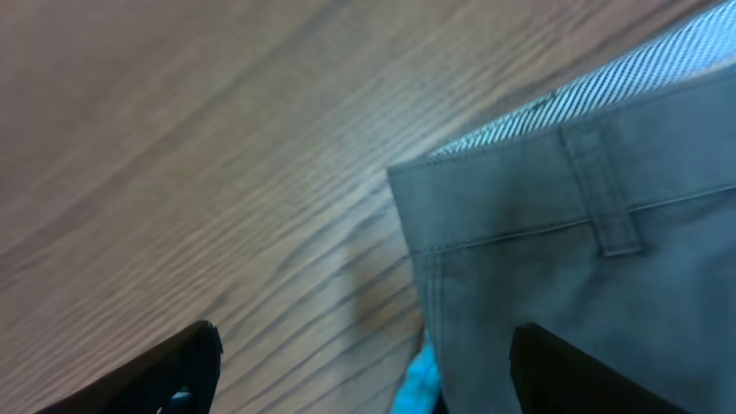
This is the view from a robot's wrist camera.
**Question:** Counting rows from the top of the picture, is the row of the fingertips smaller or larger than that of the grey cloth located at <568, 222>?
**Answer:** The row number is larger for the fingertips.

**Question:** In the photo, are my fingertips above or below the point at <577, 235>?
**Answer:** The fingertips appear below the point at <577, 235> in the photo.

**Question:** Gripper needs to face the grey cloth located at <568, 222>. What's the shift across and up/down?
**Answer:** 7.2 centimeters to the right and 1.1 centimeters up in the gripper's frame.

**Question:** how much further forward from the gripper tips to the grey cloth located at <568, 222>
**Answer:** Around 4.7 centimeters to go.

